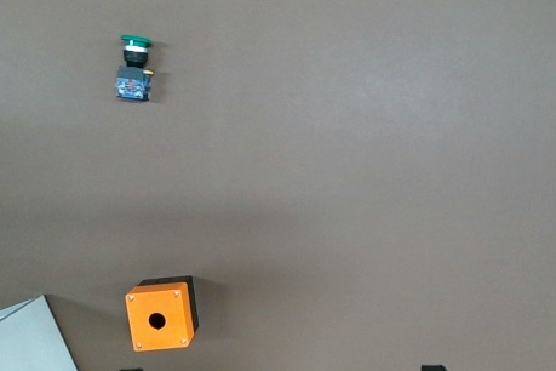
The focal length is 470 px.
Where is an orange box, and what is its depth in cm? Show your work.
Pixel: (161, 304)
Opposite edges: (159, 279), (165, 348)
Span in the image = sqrt((165 - 159)^2 + (348 - 279)^2) = 69 px
Physical span ≈ 9.0 cm
Depth = focal length * physical span / span in the image = 470 * 9.0 / 69 = 61.3 cm
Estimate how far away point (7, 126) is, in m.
0.627
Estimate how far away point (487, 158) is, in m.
0.639
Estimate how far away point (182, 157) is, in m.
0.636
